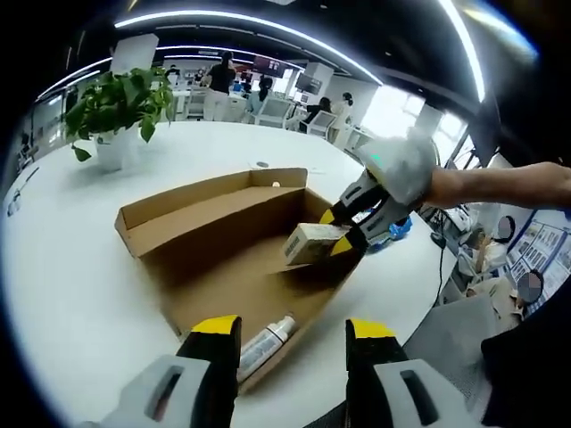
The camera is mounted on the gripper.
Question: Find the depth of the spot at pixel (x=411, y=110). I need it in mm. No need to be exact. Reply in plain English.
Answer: Somewhere near 3200mm.

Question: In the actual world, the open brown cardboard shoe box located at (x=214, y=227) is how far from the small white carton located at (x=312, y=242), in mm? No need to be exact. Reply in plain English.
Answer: Best guess: 122mm.

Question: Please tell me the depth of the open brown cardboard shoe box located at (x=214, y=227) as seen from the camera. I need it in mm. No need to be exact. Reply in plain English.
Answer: About 213mm from the camera.

